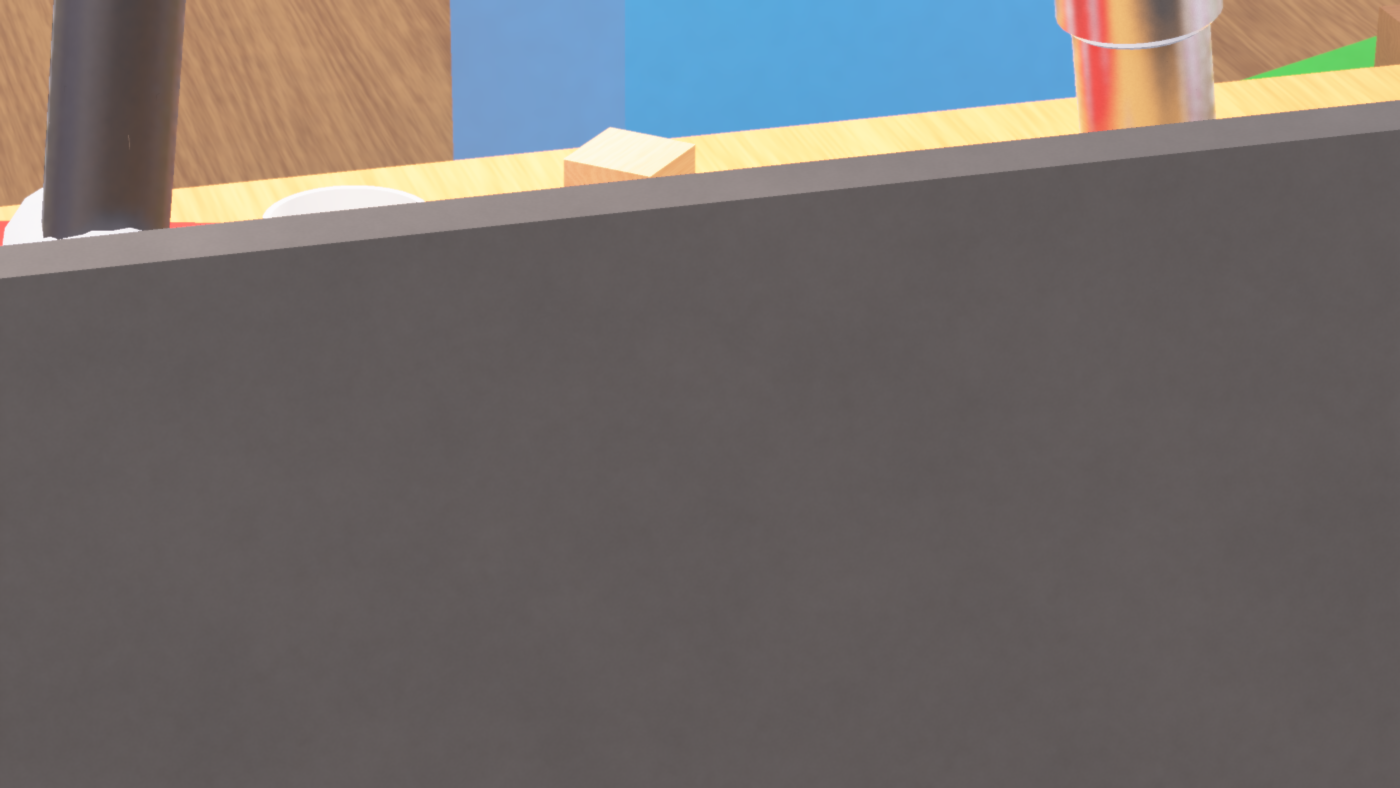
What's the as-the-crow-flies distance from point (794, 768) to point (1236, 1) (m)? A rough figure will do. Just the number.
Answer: 3.8
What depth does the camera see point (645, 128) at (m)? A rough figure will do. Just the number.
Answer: 3.4
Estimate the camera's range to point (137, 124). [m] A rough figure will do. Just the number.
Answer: 1.4
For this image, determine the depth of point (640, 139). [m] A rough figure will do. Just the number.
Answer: 1.9
